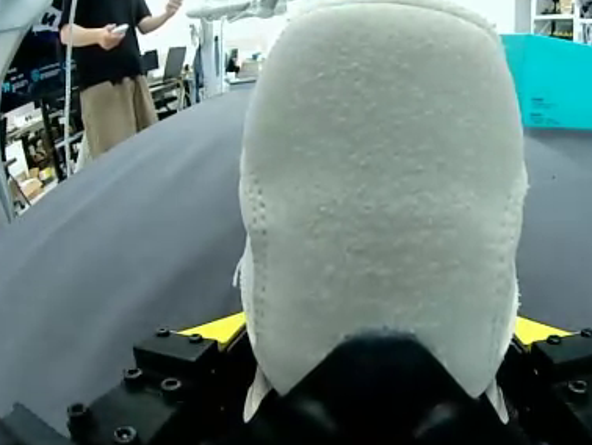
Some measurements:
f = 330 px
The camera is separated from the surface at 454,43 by 55 millimetres.
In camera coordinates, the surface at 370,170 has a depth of 61 millimetres.
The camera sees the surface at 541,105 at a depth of 333 millimetres.
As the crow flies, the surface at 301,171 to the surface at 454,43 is 42 millimetres.
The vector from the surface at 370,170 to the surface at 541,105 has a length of 439 millimetres.
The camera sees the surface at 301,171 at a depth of 65 millimetres.
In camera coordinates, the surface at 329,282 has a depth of 64 millimetres.
